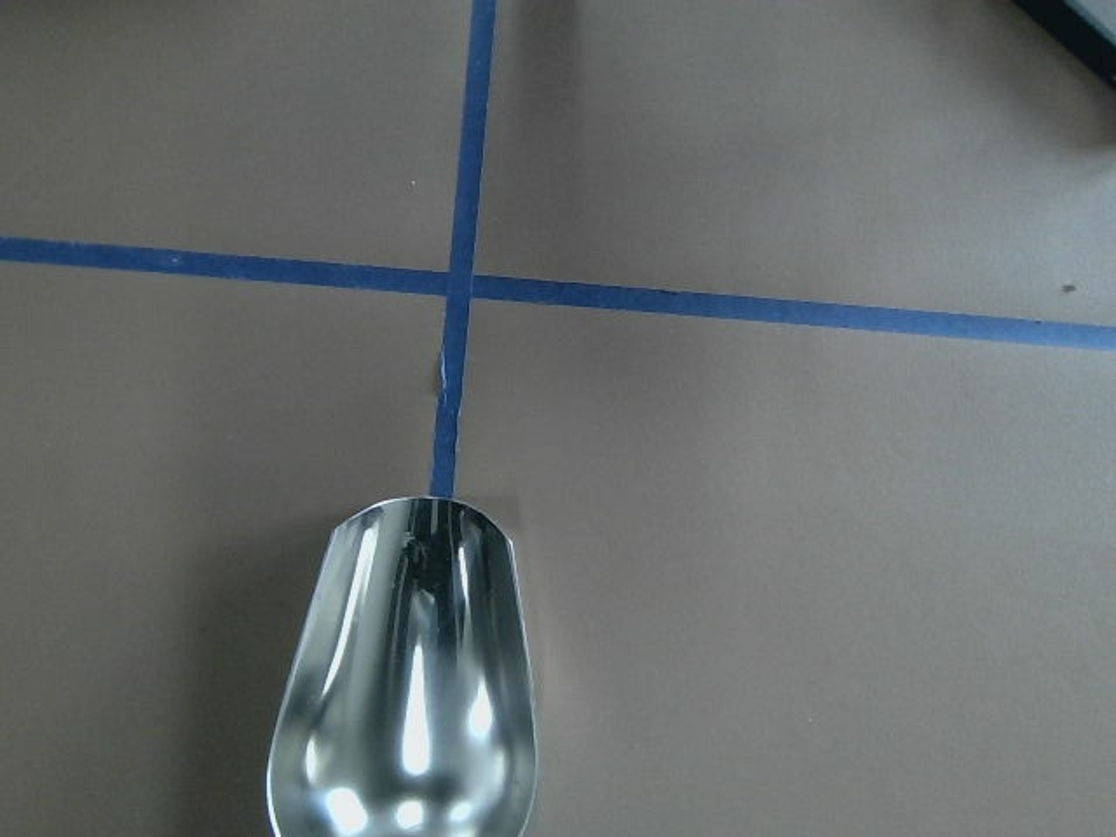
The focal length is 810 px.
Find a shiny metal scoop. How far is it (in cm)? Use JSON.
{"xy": [405, 731], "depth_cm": 30.6}
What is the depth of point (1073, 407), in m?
0.345
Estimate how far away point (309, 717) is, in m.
0.302
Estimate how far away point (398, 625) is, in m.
0.313
